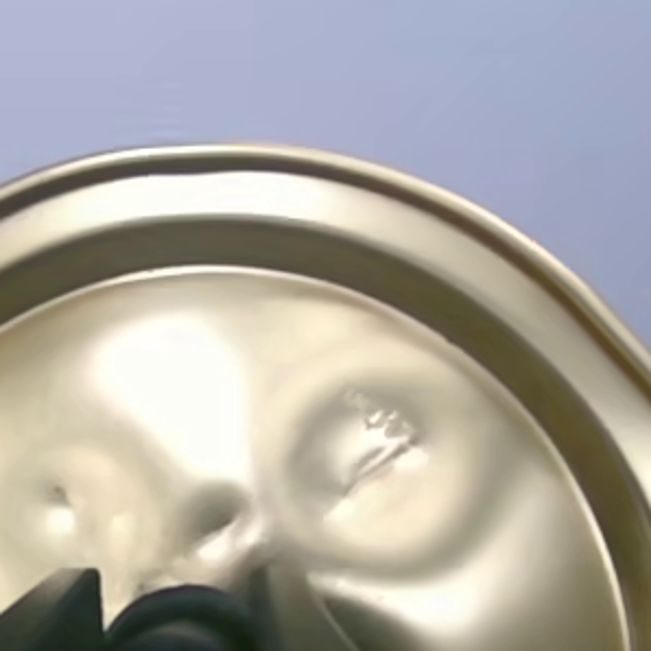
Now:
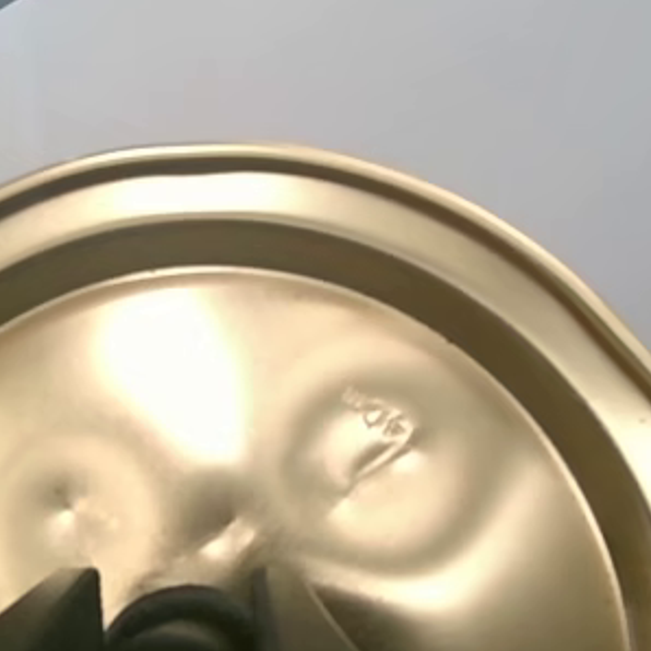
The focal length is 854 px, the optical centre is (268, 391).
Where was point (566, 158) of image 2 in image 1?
[517, 39]
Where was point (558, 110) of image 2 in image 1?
out of view
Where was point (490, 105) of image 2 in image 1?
out of view
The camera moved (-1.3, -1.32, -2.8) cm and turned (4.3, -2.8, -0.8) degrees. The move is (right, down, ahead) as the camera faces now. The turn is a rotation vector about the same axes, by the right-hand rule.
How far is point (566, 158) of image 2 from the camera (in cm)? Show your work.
Match in image 1: (517, 39)
Lens distortion: small
Corrected for the turn = (517, 39) rotated by (-4.3, 2.8, 0.8) degrees = (560, 111)
Parallax in y = 111 - 158 = -47 px
Pixels from centre = 111 - 391 = -280 px
Depth = (focal length × move down - pixels from centre × move ahead) / parallax = (854 × (-1.32) - (-280) × (-2.8)) / (-47) = (-1127.28 - 784) / (-47) = -1911.28 / (-47) = 40.7 cm
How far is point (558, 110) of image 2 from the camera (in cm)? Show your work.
Match in image 1: out of view, so can't triangulate
Depth by eye ≈ 39.2 cm
